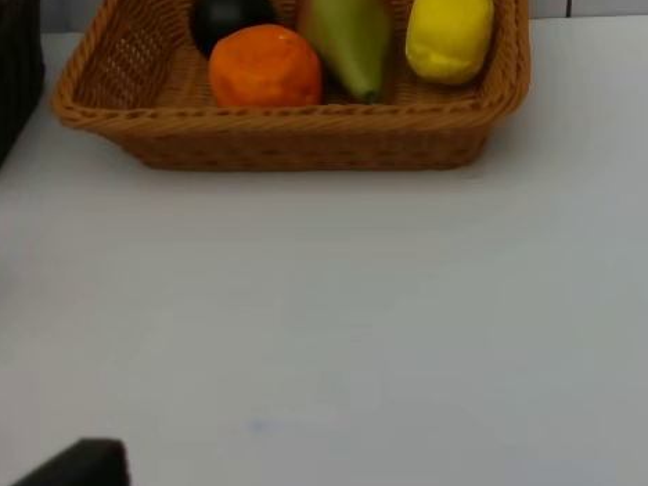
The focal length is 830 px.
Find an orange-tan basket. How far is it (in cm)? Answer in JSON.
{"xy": [316, 141], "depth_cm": 51.9}
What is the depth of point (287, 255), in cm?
51.1
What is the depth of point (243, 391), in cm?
44.7
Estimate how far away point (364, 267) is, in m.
0.50
